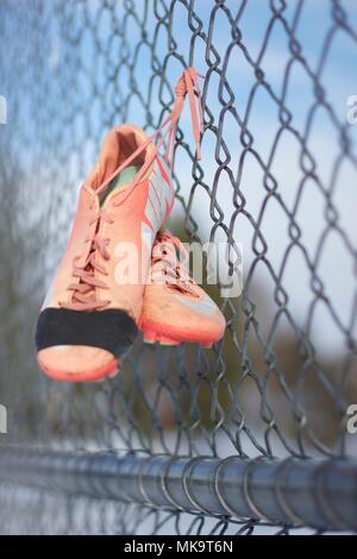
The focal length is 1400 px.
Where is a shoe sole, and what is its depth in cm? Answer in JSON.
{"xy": [174, 337], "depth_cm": 142.6}
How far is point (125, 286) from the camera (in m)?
1.422
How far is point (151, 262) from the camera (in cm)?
148.2
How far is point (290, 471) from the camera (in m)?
1.276
